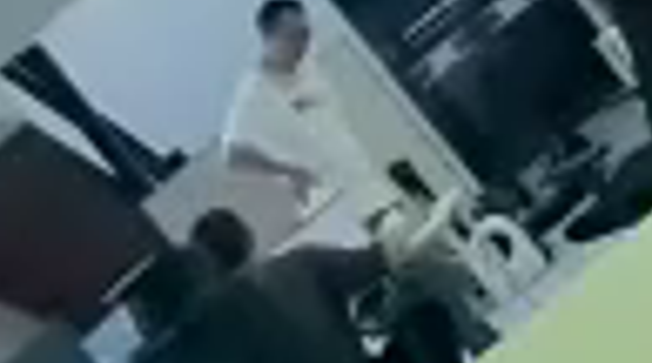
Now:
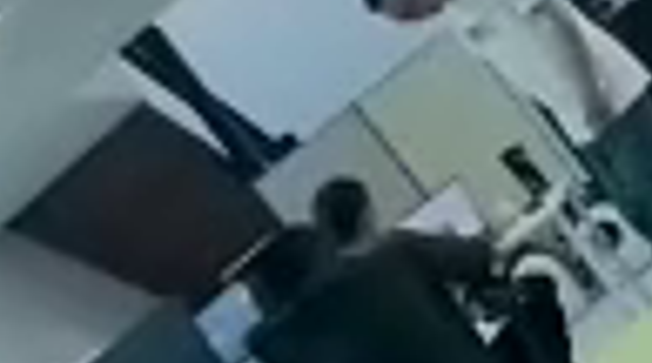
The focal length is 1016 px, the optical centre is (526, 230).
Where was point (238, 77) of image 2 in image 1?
[123, 95]
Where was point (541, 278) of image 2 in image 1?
[429, 292]
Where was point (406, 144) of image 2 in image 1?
[294, 160]
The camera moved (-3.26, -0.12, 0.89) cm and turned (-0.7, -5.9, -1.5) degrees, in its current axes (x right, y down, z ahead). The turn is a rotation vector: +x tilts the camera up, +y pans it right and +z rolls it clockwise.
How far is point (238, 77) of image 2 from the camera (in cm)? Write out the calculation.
Same point in image 1: (123, 95)
Lens distortion: too large to triangulate
Depth by eye ≈ 523.5 cm
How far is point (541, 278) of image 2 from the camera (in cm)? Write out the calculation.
Same point in image 1: (429, 292)
Lens distortion: small
Corrected for the turn = (429, 292) rotated by (0.7, 5.9, 1.5) degrees = (533, 278)
Disparity in x = 533 − 541 = -8 px, too small to triangulate
Depth by eye ≈ 298.0 cm
